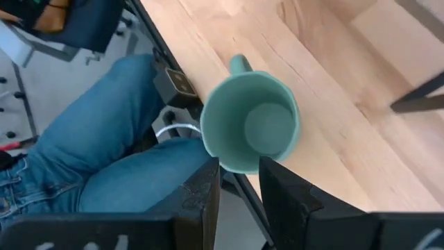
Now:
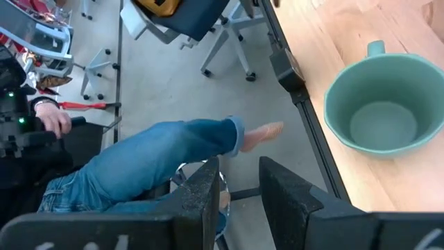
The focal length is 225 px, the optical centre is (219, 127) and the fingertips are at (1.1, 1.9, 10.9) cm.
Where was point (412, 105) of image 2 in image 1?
[281, 103]
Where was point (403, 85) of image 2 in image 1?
[270, 92]
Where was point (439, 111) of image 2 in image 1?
[294, 108]
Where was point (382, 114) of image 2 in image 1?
[267, 114]
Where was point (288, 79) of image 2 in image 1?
[175, 101]
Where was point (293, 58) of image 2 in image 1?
[178, 76]
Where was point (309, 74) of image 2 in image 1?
[199, 87]
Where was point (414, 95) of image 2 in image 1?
[280, 98]
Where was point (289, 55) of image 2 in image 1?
[171, 75]
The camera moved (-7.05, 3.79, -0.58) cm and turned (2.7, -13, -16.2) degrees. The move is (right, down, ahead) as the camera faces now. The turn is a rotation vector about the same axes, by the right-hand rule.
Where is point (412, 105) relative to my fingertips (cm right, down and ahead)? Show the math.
Same point in image 1: (281, 103)
Lens distortion: small
Without the rotation = (281, 103) rotated by (-2.7, 13, 16.2) degrees = (343, 139)
Disparity in x = 343 - 412 = -69 px
Pixels from centre = 343 - 219 = 124 px
Depth = (focal length * move right - pixels from centre * move ahead) / disparity = (225 * (-7.05) - 124 * (-0.58)) / (-69) = (-1586.25 - (-71.92)) / (-69) = -1514.33 / (-69) = 21.9 cm
Right of the camera: about 19.0 cm
Down from the camera: about -2.1 cm
Offset = (right, down, depth) - fingertips = (19.0, -2.1, 21.9) - (1.1, 1.9, 10.9) = (17.9, -4.0, 11.0) cm
Between the fingers? no
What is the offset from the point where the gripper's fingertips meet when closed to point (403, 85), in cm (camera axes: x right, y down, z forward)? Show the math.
Same point in image 1: (270, 92)
Lens distortion: small
Without the rotation = (270, 92) rotated by (-2.7, 13, 16.2) degrees = (334, 125)
Disparity in x = 334 - 403 = -69 px
Pixels from centre = 334 - 219 = 115 px
Depth = (focal length * move right - pixels from centre * move ahead) / disparity = (225 * (-7.05) - 115 * (-0.58)) / (-69) = (-1586.25 - (-66.7)) / (-69) = -1519.55 / (-69) = 22.0 cm
Right of the camera: about 18.2 cm
Down from the camera: about -4.1 cm
Offset = (right, down, depth) - fingertips = (18.2, -4.1, 22.0) - (1.1, 1.9, 10.9) = (17.1, -6.0, 11.1) cm
Between the fingers? no
